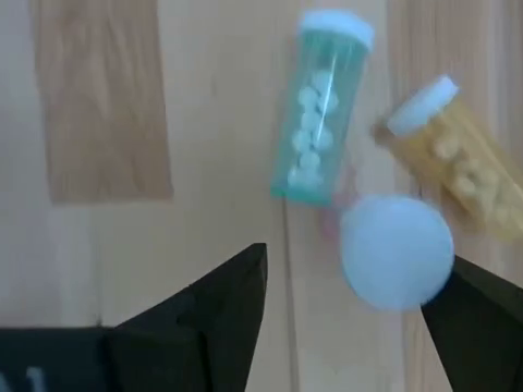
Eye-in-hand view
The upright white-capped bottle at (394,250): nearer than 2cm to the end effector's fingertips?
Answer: No
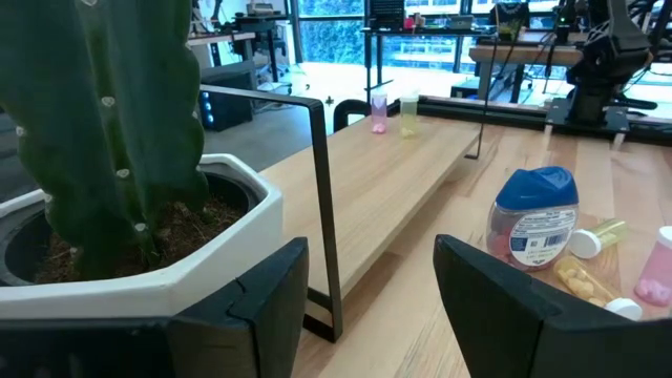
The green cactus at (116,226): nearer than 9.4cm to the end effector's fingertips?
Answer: No
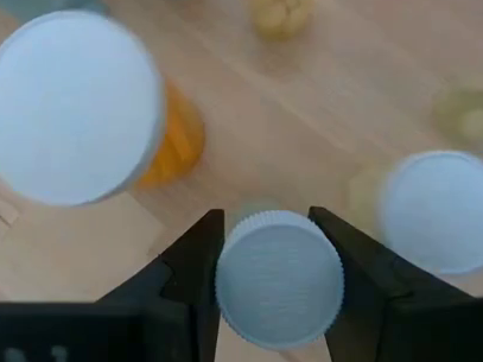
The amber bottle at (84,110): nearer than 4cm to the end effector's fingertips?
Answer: No
